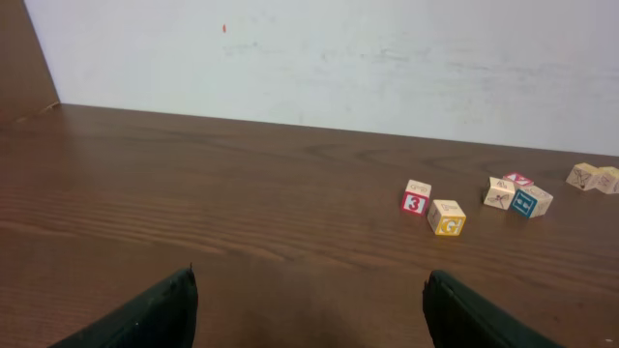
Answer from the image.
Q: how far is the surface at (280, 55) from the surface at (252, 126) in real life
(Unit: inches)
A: 5.6 inches
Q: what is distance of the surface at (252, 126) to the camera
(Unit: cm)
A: 60.7 centimeters
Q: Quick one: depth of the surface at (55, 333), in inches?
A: 9.5 inches
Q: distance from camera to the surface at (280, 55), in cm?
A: 55.1 centimeters
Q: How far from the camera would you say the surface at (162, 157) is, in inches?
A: 19.1 inches
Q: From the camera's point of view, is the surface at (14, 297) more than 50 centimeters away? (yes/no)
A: no
